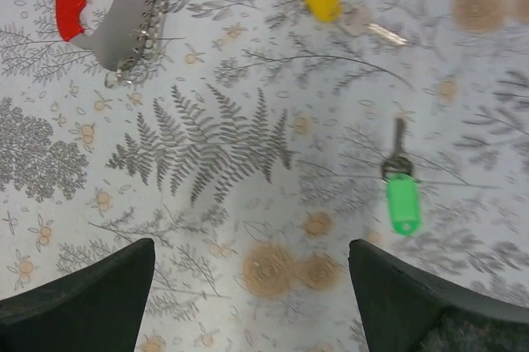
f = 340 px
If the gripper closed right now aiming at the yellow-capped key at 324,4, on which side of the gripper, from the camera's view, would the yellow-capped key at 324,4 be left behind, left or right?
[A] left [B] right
B
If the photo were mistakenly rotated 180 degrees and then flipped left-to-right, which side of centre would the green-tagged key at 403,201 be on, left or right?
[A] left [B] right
B
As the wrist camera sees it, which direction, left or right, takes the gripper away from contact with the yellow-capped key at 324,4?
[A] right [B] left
B
